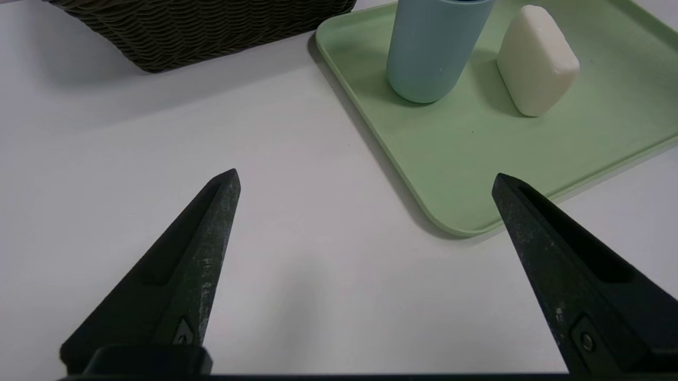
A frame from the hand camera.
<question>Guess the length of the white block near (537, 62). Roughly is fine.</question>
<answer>3 inches</answer>
